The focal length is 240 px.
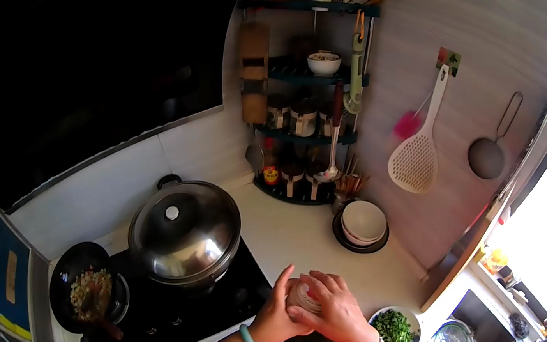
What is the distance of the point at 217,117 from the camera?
2.421 ft

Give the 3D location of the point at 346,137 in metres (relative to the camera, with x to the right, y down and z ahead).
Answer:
(0.239, -0.111, 0.755)

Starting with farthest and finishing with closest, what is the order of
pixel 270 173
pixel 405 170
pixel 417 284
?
pixel 270 173 → pixel 417 284 → pixel 405 170

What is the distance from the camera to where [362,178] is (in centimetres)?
78.3

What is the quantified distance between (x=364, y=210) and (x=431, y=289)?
1.337 ft

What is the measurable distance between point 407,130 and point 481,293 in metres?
0.753

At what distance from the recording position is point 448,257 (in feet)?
2.222

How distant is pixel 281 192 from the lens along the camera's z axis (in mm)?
998

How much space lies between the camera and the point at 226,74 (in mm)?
612

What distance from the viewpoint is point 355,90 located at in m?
0.570

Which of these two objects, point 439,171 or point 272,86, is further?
point 272,86

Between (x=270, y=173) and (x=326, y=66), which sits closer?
(x=326, y=66)

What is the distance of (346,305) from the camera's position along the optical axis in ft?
1.008

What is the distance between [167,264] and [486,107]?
902 millimetres

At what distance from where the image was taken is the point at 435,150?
49.7cm

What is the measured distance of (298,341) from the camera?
3.518ft

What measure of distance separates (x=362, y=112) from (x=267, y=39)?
1.222 feet

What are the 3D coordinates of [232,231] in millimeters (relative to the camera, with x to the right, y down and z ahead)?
(-114, 162, 628)

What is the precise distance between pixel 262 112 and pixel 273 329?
1.794 feet

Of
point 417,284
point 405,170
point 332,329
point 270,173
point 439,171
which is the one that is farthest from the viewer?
point 270,173

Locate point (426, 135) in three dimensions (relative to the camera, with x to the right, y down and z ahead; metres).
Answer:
(0.378, -0.094, 0.505)

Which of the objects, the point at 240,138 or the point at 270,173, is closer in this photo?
the point at 240,138

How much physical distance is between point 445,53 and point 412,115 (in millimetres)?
189
